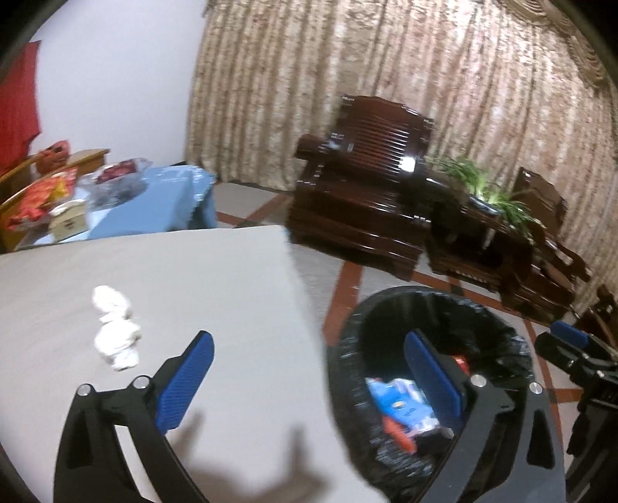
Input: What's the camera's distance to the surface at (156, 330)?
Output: 25.6 cm from the camera.
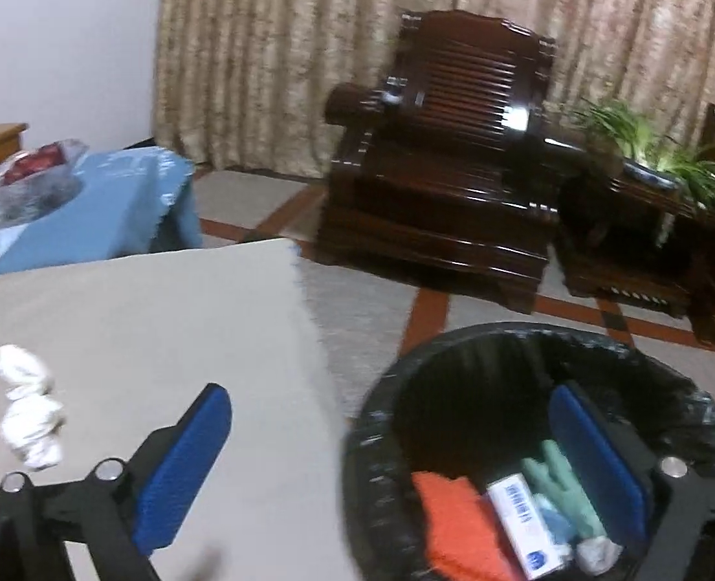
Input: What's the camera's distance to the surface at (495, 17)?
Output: 139.6 cm from the camera.
